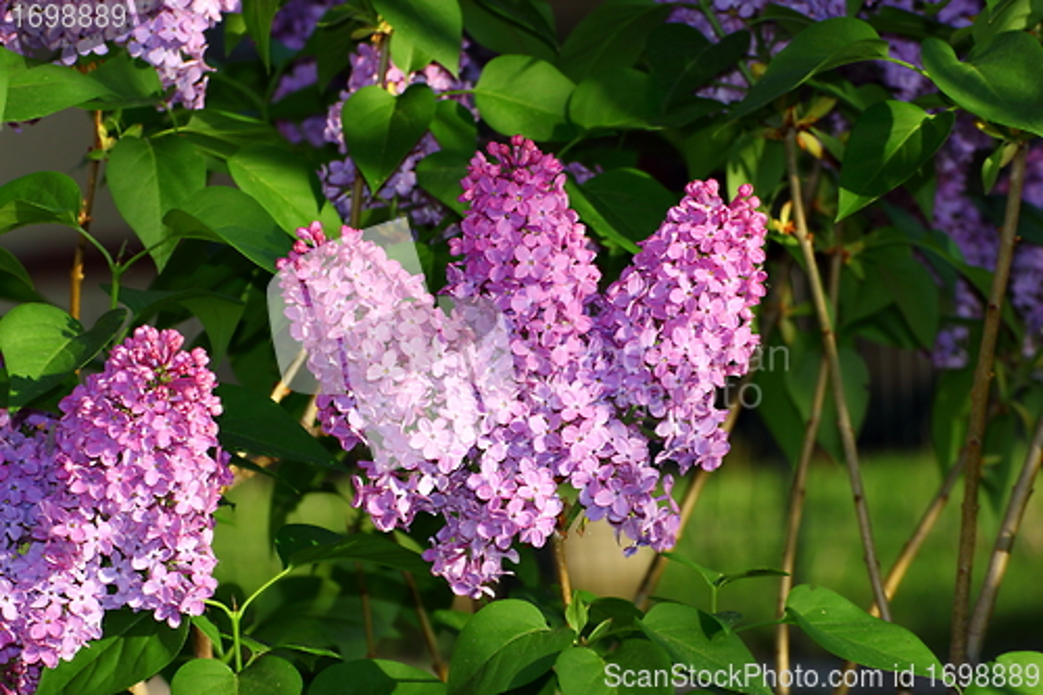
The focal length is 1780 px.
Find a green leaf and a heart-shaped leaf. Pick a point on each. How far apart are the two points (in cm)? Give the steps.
Green leaf: pixel (814, 59), depth: about 66.0 cm
Heart-shaped leaf: pixel (384, 128), depth: about 71.3 cm
Gap across the image: about 16.4 cm
Depth gap = 71.3 - 66.0 = 5.3 cm
Straight-line distance = sqrt(gap across the image^2 + depth gap^2) = sqrt(16.4^2 + 5.3^2) = 17.2 cm
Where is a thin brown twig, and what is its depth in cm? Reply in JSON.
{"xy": [983, 408], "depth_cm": 76.2}
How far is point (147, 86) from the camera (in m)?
0.713
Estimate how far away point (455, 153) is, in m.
0.742
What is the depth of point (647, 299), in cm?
60.1
